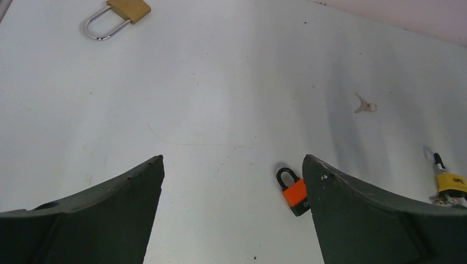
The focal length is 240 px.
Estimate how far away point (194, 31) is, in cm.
43.9
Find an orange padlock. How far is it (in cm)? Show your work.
Pixel: (294, 192)
Opposite edges: (285, 167), (303, 213)
Size in the image = sqrt((303 - 285)**2 + (213 - 167)**2) = 49 px
True size ~ 7.4 cm
Depth = focal length * true size / size in the image = 240 * 7.4 / 49 = 36.2 cm
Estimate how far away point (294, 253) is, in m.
0.343
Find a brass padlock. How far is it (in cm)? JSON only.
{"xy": [133, 14], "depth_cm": 40.2}
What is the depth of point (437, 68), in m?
0.612
